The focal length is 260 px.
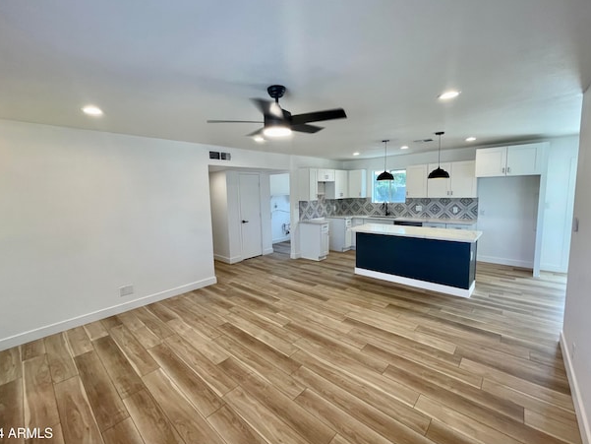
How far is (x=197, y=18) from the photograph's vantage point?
4.09ft

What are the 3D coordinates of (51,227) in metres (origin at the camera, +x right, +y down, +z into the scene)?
(-2.89, 0.07, 2.98)

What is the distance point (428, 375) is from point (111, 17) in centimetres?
330

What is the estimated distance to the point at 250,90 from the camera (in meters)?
2.11

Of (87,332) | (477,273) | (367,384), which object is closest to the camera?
(367,384)

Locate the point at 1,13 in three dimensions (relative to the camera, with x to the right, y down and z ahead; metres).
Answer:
(-1.36, -0.96, 1.14)

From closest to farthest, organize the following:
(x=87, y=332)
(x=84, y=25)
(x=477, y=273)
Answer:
(x=84, y=25)
(x=87, y=332)
(x=477, y=273)

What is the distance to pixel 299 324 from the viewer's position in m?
3.23

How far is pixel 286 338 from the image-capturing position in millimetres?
2930

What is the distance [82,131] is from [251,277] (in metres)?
3.41

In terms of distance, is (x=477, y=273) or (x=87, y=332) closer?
(x=87, y=332)

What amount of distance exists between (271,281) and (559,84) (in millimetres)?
4326

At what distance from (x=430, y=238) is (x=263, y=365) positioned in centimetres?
308

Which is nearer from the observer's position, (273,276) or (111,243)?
(111,243)

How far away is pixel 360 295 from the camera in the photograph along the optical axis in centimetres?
407

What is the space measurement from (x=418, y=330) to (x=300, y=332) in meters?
1.37

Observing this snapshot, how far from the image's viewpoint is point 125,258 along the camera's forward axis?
3582 mm

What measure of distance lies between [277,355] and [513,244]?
5.42 metres

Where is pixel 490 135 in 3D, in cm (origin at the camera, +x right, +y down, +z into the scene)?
(318, -142, 433)

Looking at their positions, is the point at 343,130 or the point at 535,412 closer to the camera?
the point at 535,412

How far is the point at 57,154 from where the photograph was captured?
9.75 feet

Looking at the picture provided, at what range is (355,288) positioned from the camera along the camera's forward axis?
436 centimetres

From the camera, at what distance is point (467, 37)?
4.89 feet
